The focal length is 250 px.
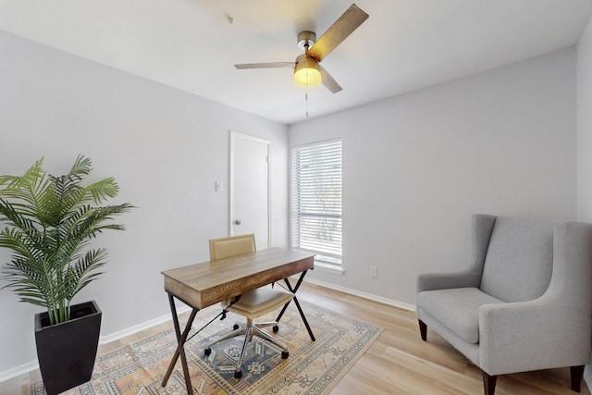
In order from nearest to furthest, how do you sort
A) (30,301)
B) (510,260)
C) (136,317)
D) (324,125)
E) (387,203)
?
1. (30,301)
2. (510,260)
3. (136,317)
4. (387,203)
5. (324,125)

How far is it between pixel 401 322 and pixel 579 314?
1295 mm

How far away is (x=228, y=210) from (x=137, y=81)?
5.37 ft

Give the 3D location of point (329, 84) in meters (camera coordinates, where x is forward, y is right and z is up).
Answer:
(1.97, 0.27, 0.89)

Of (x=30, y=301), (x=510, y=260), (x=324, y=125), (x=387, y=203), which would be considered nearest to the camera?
(x=30, y=301)

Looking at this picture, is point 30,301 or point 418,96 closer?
point 30,301

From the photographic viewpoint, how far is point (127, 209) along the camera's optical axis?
2332mm

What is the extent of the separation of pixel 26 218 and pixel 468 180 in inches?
145

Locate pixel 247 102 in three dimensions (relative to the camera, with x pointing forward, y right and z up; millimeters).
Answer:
(3088, -598, 1173)

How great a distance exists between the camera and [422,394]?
1593mm

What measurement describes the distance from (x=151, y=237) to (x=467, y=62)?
3359 mm

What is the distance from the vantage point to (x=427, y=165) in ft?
8.84

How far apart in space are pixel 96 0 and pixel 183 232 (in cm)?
201

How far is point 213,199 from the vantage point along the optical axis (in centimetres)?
304

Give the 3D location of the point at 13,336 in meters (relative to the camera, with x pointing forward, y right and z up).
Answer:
(1.80, -2.03, -1.00)

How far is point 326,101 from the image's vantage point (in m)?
3.07

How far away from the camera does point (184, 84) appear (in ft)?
8.59

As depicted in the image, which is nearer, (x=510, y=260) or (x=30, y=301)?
(x=30, y=301)

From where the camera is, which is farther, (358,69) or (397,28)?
(358,69)

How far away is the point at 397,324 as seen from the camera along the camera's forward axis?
2465 mm

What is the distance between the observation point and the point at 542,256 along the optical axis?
5.89 feet

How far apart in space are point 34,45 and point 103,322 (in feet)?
7.46

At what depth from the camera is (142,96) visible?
246 cm
